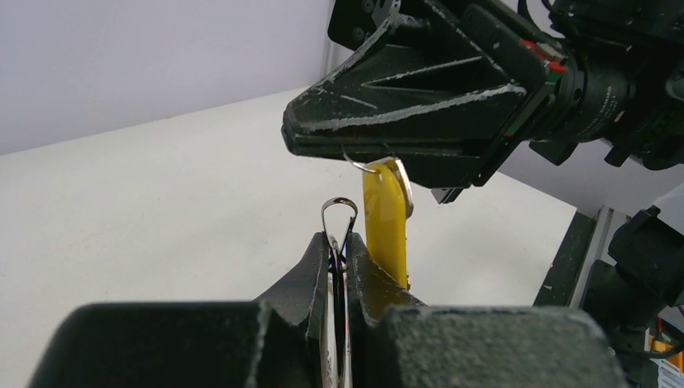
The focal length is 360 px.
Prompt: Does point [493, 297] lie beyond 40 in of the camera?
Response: no

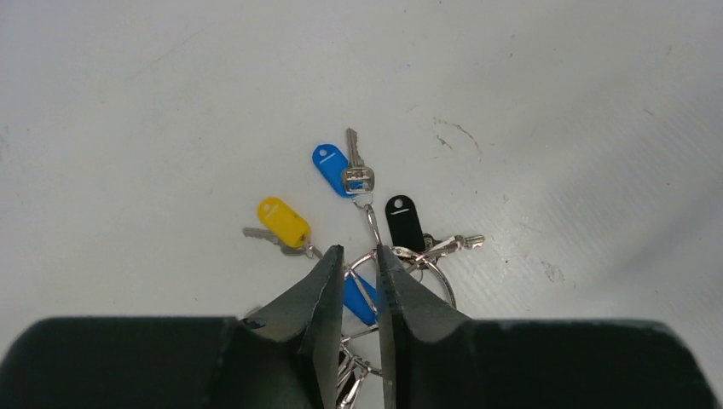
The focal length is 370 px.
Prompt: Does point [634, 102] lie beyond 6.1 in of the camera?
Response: yes

